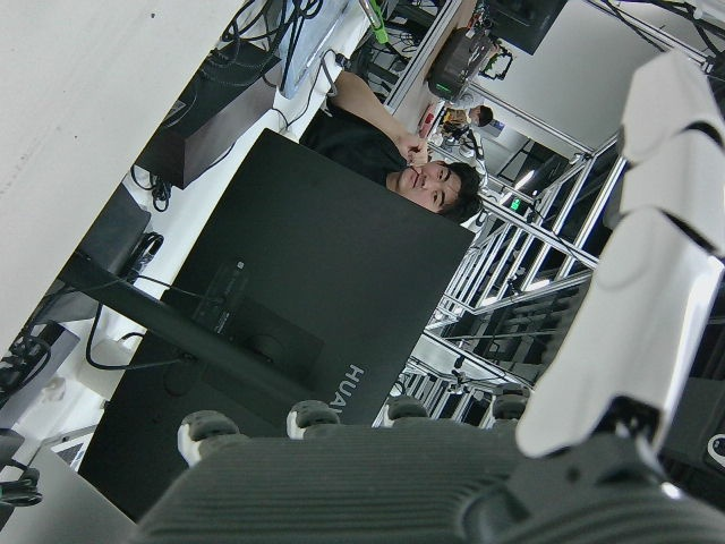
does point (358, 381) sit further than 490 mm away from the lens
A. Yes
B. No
A
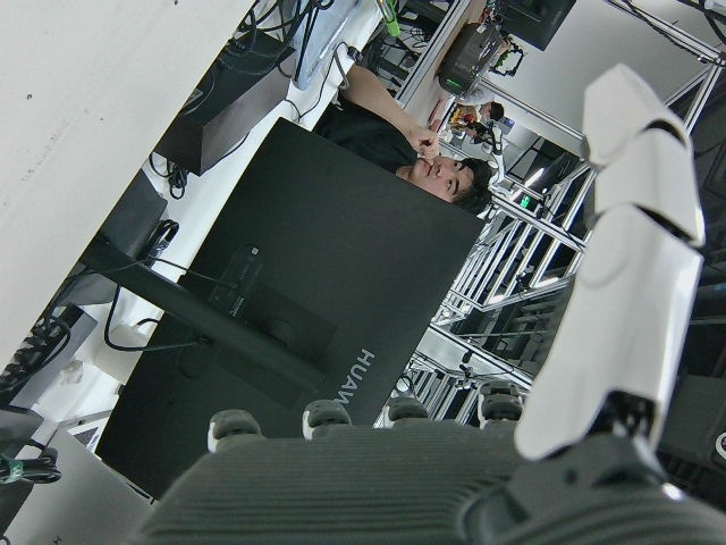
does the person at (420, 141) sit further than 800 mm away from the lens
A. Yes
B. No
A
